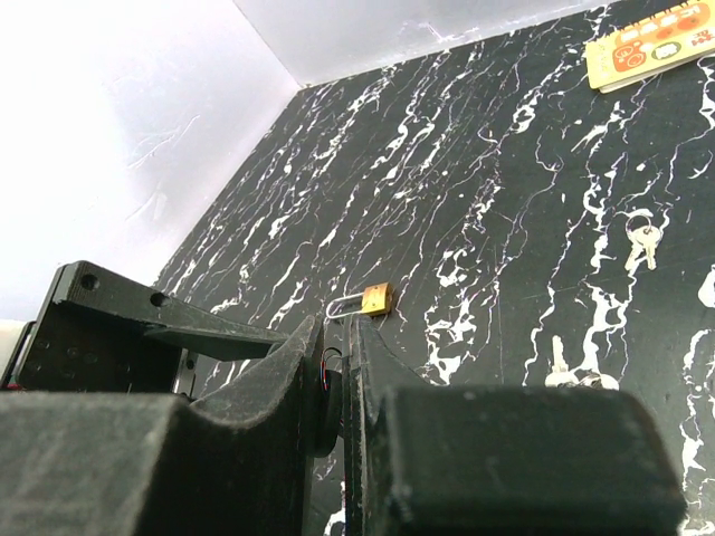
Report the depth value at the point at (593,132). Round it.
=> Somewhere near 0.39m.
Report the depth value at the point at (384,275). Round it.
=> Somewhere near 0.44m.
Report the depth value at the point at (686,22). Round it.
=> Somewhere near 0.39m.
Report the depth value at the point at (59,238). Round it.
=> Somewhere near 0.69m.
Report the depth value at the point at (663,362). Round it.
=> Somewhere near 0.26m.
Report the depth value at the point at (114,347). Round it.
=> Somewhere near 0.21m.
